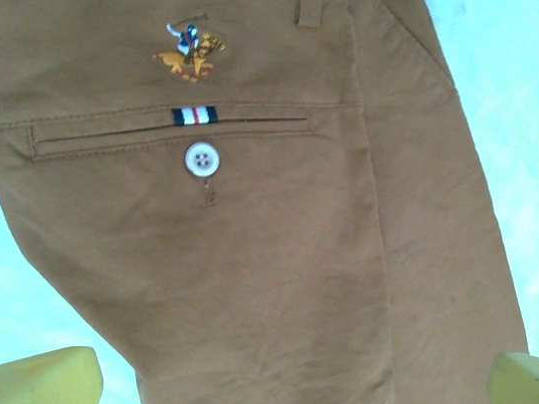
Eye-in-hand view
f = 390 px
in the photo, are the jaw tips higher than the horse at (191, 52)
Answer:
no
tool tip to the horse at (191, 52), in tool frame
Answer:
left 4.9 cm, then up 6.5 cm, then forward 12.8 cm
